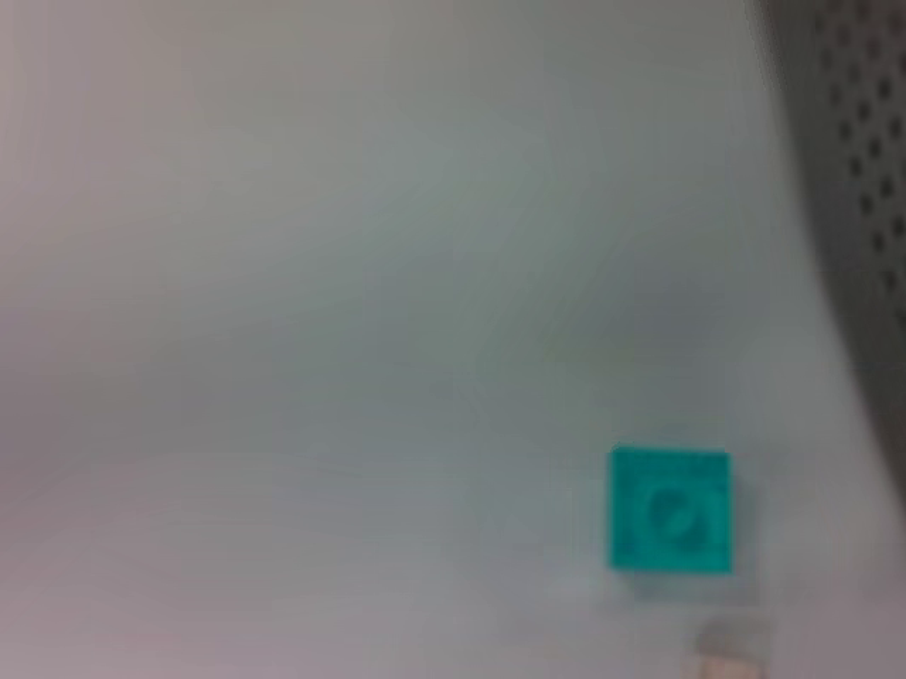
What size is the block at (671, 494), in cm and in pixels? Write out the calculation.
True span ≈ 3.3 cm
Opposite edges: (671, 450), (671, 572)
Span in the image = 572 − 450 = 122 px
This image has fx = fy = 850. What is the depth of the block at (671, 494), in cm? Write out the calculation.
Depth = focal length × true span ÷ span in the image = 850 × 3.3 ÷ 122 = 23.0 cm
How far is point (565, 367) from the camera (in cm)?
25.3
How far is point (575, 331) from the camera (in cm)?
25.6
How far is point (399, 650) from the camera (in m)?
0.235
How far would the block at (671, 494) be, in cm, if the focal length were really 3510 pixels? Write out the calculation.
Depth = focal length × true span ÷ span in the image = 3510 × 3.3 ÷ 122 = 94.9 cm
